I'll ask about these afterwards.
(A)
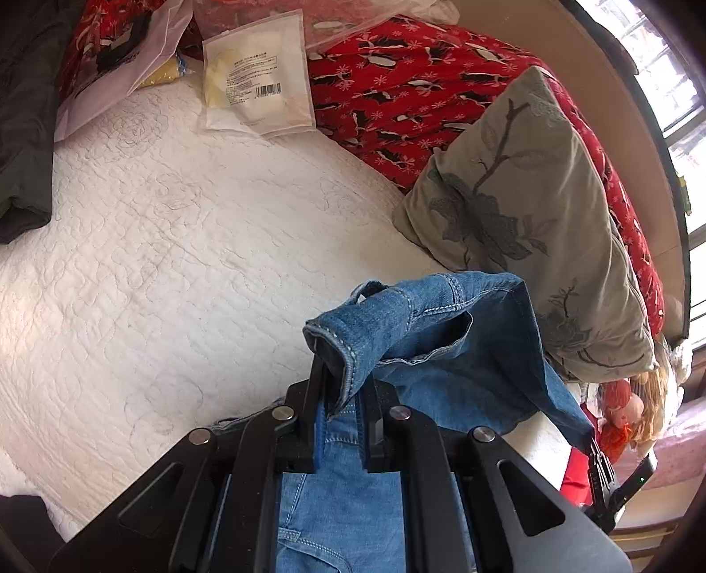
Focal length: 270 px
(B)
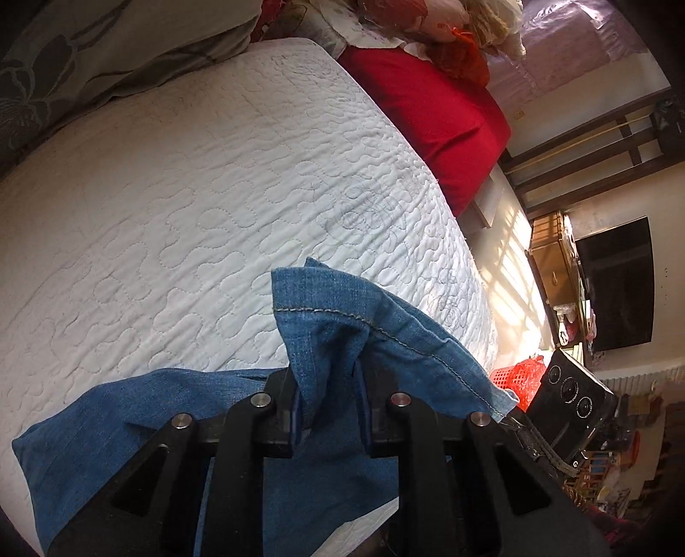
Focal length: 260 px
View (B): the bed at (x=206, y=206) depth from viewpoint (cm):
20.5
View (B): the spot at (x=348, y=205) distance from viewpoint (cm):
27.5
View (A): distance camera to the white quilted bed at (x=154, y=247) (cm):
20.0
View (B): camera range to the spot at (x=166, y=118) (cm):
19.5
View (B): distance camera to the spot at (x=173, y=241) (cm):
18.7
